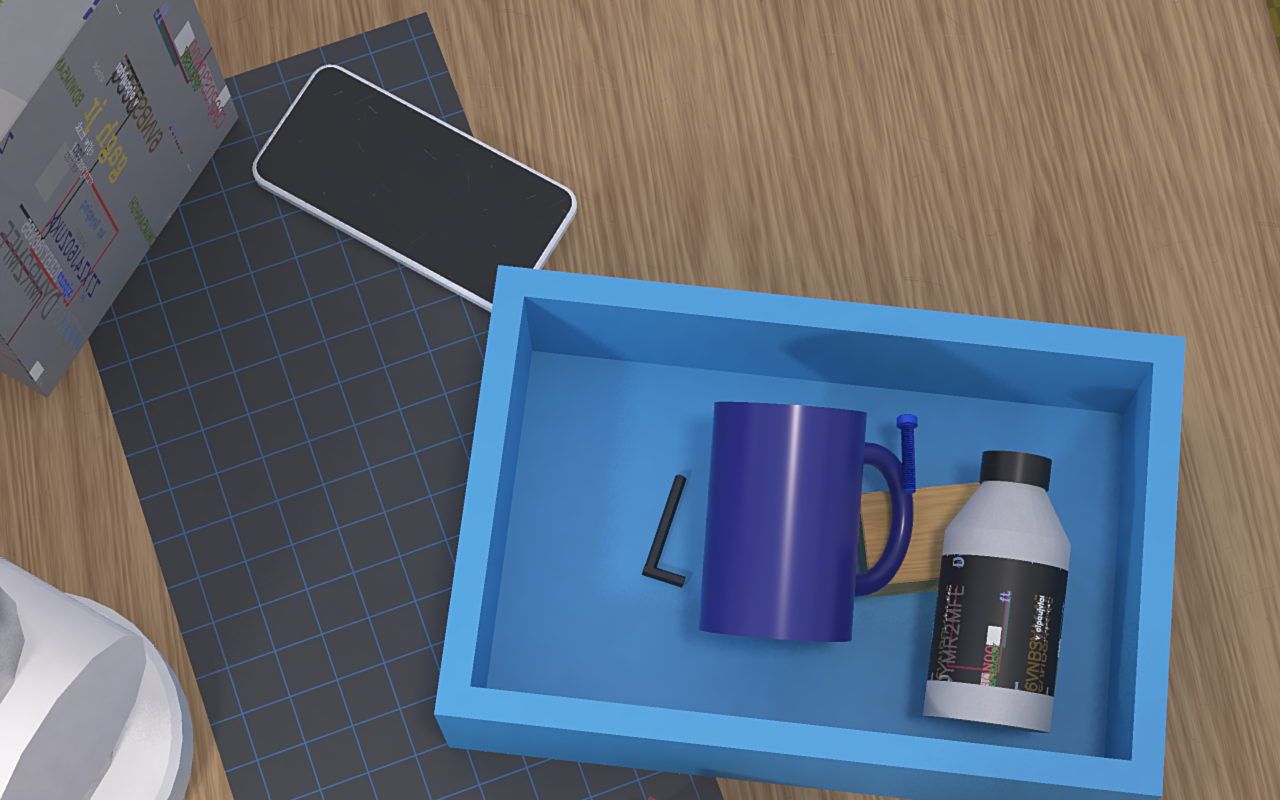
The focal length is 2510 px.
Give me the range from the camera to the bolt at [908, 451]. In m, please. Around 1.098 m.
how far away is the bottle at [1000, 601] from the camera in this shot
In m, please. The camera is 1.050 m from the bottle at [1000, 601].
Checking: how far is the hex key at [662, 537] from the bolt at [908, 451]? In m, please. About 0.119 m apart.
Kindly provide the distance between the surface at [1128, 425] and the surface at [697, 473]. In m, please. That's roughly 0.196 m.
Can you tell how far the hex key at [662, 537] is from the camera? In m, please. About 1.131 m from the camera.
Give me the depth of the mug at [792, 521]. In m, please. Somewhere near 1.039 m.
